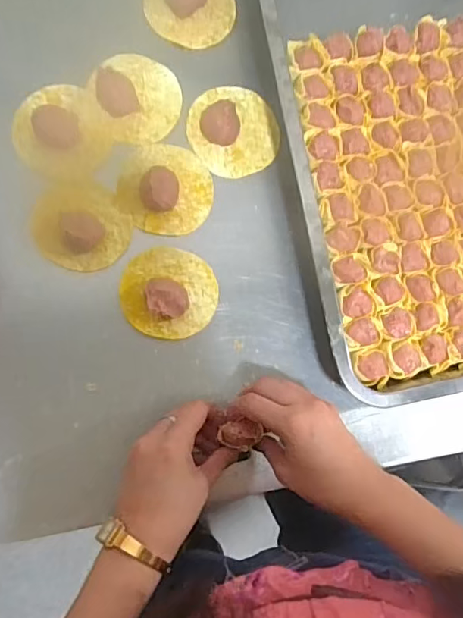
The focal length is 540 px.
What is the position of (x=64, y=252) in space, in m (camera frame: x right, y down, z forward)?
(-0.143, -0.047, 0.466)

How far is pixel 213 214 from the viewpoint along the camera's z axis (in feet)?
1.63

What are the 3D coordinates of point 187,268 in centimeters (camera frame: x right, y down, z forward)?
(-3.9, -3.5, 48.1)

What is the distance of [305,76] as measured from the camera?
1.650ft

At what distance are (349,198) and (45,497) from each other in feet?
1.19

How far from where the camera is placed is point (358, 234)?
0.48 metres

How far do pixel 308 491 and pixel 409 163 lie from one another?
0.31m

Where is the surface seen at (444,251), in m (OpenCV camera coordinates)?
(0.192, -0.051, 0.487)

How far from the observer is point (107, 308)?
467 millimetres

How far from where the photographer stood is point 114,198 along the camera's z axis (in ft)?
1.58

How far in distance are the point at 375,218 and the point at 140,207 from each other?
0.684ft

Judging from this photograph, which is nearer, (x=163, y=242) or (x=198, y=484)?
(x=198, y=484)

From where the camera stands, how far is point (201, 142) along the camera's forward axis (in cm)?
50.7

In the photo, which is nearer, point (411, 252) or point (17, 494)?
point (17, 494)

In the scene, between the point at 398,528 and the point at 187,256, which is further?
the point at 187,256

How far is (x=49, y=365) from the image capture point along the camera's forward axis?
0.45 m

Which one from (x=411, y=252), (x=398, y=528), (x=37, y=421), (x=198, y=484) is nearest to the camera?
(x=398, y=528)

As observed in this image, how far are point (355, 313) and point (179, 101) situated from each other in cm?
25.1

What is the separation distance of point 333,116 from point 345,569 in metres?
0.38

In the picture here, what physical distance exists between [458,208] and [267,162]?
18.0 cm

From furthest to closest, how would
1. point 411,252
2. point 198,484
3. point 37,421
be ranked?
point 411,252 > point 37,421 > point 198,484

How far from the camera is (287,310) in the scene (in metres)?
0.49

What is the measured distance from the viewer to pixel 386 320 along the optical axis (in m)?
0.46
